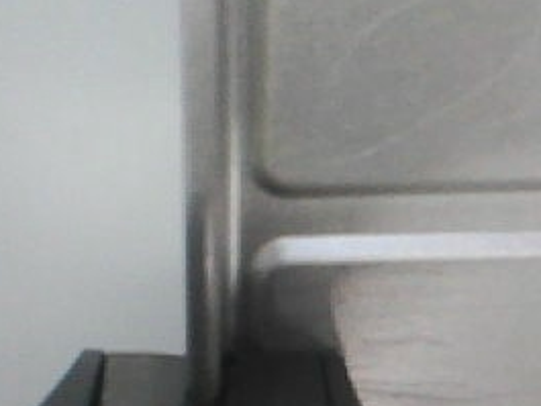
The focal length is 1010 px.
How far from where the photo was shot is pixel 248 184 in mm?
117

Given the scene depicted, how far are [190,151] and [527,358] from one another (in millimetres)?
55

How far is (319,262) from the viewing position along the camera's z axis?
0.400ft

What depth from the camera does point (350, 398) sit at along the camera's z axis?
11.0 cm

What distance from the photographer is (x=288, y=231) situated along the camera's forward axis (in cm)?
12.0

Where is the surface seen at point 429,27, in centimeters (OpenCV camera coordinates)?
(1.8, -2.0, 11.5)

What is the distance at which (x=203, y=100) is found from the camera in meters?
0.110

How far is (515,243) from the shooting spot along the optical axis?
12.9 centimetres

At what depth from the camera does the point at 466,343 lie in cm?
13.4

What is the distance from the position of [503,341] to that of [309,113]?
4.2cm

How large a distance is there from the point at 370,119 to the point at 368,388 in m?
0.038

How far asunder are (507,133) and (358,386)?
0.038 metres

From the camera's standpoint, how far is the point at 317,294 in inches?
5.03

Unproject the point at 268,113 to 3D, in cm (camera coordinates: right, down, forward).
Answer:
(0.0, -1.0, 11.6)

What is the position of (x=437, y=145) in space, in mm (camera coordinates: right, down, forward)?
(20, -7, 120)

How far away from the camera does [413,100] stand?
11.8 centimetres
